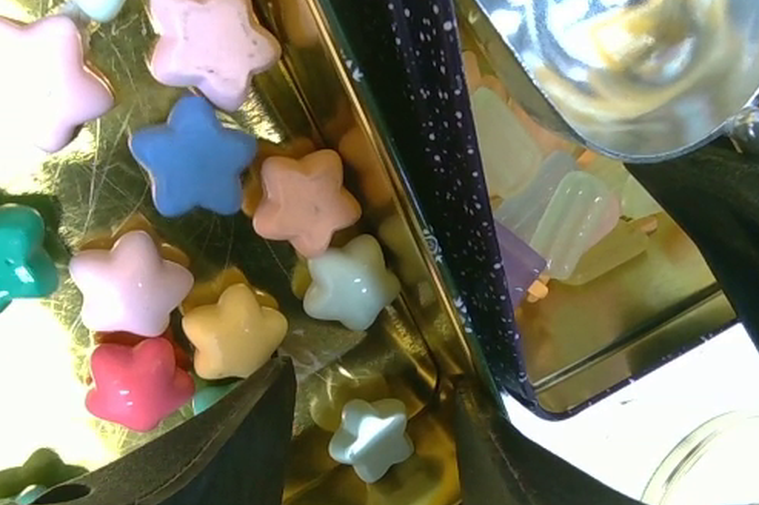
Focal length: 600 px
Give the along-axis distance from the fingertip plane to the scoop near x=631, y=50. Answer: about 32 mm
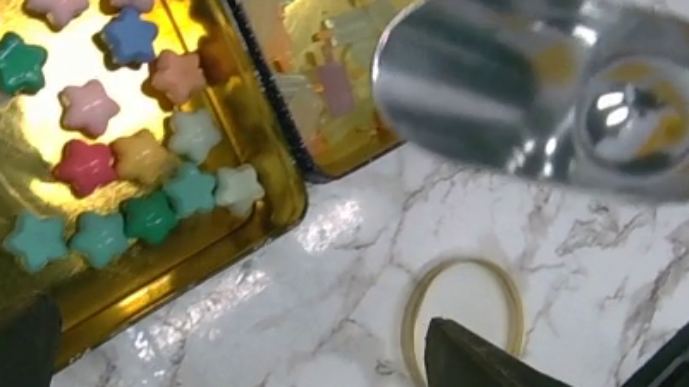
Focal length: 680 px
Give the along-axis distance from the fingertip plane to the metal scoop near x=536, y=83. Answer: about 81 mm
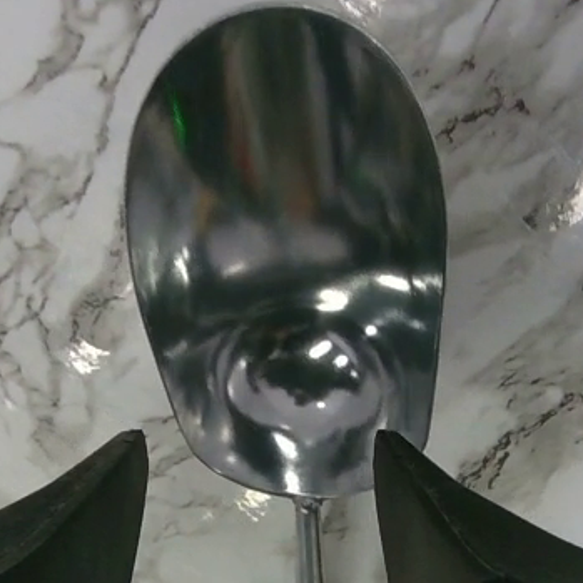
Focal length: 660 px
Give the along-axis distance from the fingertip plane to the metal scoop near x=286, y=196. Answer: about 37 mm
